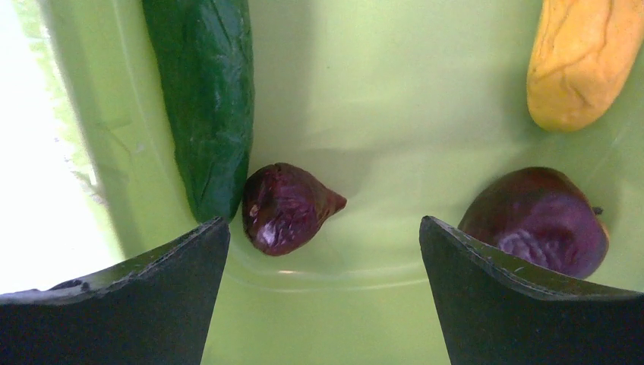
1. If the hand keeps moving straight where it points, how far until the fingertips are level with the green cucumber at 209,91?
4.0 cm
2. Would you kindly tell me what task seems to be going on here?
The gripper seems to be getting ready to pick up one of the produce-like items.
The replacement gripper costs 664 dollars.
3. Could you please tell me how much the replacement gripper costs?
664 dollars
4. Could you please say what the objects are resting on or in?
They are resting in a smooth, pale green container.
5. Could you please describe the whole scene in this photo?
Two dark gripper fingers reach over a pale green container holding several items that look like vegetables or fruit. A long dark green item resembling a cucumber lies beside a small dark maroon item with a pointed tip. A larger dark purple rounded item and a yellow-orange item are on the right.
